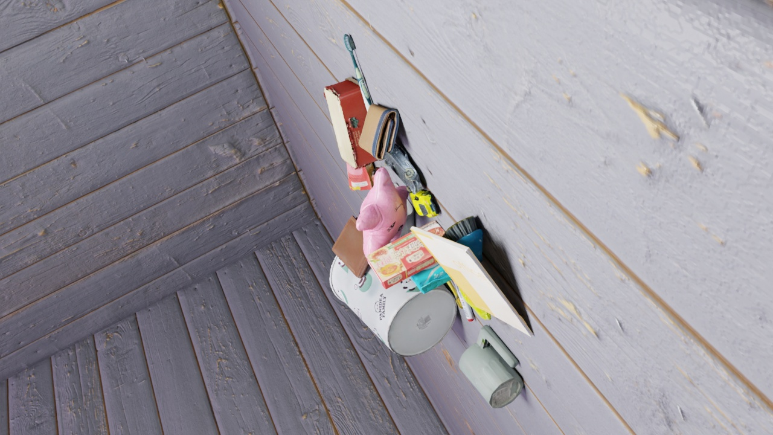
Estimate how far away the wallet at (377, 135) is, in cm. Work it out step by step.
Opposite edges: (390, 107), (375, 160)
Physical size ≈ 9.8 cm
Size in pixels = √((390 − 375)² + (160 − 107)²) = 55 px
Focal length ≈ 550 px
Distance from the camera = focal length × physical size ÷ size in pixels = 550 × 9.8 ÷ 55 = 98.0 cm
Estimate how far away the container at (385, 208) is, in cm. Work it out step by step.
Opposite edges: (393, 183), (363, 250)
Physical size ≈ 16.3 cm
Size in pixels = √((393 − 363)² + (250 − 183)²) = 73 px
Distance from the camera = focal length × physical size ÷ size in pixels = 550 × 16.3 ÷ 73 = 122.8 cm
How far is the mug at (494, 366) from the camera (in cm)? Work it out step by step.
Opposite edges: (471, 345), (515, 398)
Physical size ≈ 13.4 cm
Size in pixels = √((515 − 471)² + (398 − 345)²) = 69 px
Distance from the camera = focal length × physical size ÷ size in pixels = 550 × 13.4 ÷ 69 = 106.8 cm
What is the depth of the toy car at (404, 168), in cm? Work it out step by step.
Opposite edges: (390, 151), (423, 189)
Physical size ≈ 9.2 cm
Size in pixels = √((423 − 390)² + (189 − 151)²) = 50 px
Distance from the camera = focal length × physical size ÷ size in pixels = 550 × 9.2 ÷ 50 = 101.2 cm
